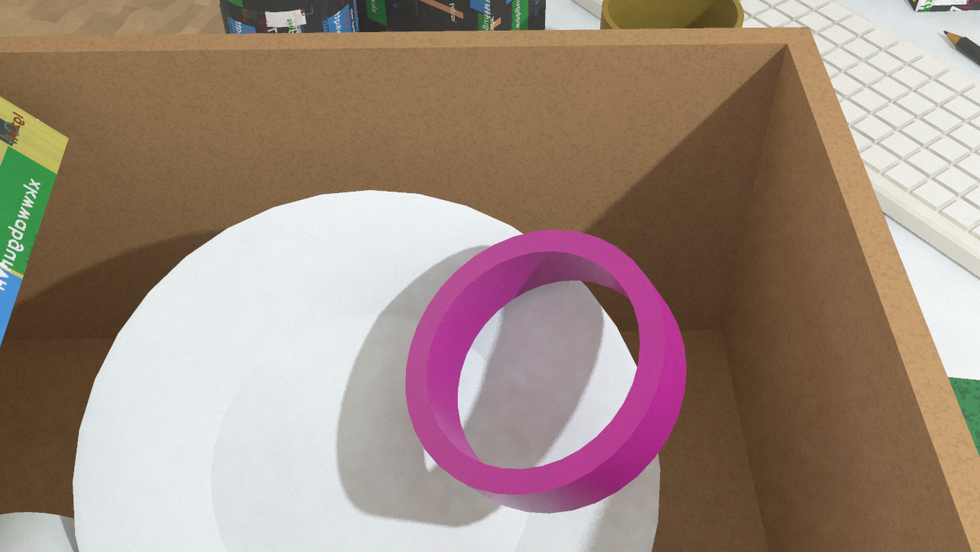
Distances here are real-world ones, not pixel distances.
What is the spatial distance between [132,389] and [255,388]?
43mm

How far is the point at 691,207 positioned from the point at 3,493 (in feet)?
1.068

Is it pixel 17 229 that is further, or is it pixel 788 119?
pixel 788 119

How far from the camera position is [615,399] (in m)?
0.386

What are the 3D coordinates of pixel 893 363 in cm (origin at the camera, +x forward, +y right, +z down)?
(30.4, 11.6, 2.5)

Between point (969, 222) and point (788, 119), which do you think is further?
point (969, 222)

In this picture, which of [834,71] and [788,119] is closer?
[788,119]

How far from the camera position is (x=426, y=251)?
39.4 cm

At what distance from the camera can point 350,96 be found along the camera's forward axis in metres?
0.420

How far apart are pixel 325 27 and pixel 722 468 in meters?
0.321

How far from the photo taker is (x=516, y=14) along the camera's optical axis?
616 millimetres

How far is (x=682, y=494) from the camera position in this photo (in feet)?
1.510

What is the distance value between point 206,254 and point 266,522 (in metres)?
0.100

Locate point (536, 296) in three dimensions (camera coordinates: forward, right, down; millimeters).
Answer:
(392, 17, 8)

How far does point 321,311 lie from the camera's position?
1.301 ft

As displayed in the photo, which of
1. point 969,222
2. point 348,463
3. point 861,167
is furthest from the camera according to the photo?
point 969,222

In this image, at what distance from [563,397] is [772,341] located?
0.097 m

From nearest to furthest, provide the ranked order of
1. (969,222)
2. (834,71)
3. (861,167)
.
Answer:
1. (861,167)
2. (969,222)
3. (834,71)

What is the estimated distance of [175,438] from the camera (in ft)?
1.258

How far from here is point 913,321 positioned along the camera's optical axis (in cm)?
30.7

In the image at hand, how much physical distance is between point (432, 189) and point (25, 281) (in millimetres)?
199

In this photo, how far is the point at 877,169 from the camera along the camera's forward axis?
58.8 centimetres

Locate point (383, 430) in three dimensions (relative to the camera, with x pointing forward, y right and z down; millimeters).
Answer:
(393, -40, 57)
